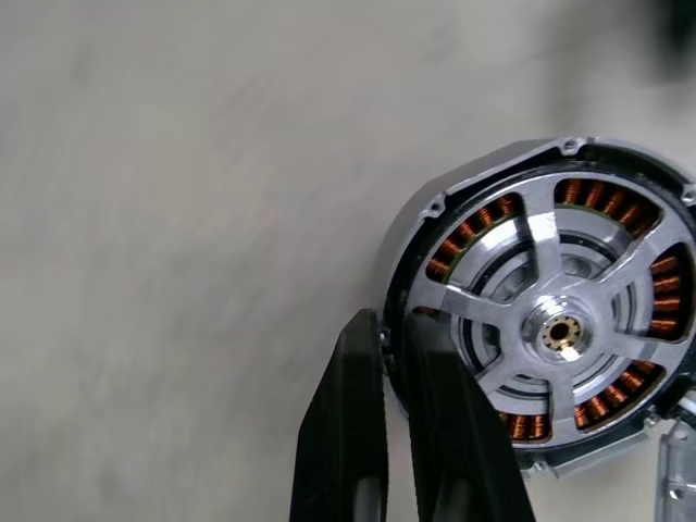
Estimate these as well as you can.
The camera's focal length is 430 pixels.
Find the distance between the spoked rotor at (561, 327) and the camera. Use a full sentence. The camera is separated from the spoked rotor at (561, 327) by 9.6 centimetres.
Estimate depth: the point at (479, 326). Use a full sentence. The distance from the camera to the point at (479, 326) is 9.7 centimetres.
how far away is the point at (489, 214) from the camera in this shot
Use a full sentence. The estimated depth of the point at (489, 214) from the camera is 9.2 centimetres.
